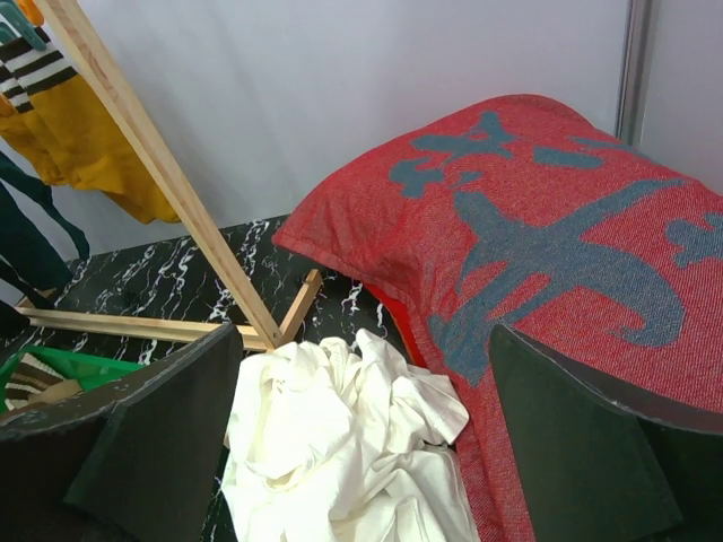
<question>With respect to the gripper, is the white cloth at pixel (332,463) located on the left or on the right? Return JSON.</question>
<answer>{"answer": "left"}</answer>
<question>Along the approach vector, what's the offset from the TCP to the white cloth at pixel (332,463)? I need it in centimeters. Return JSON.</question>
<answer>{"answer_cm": 2.8}</answer>
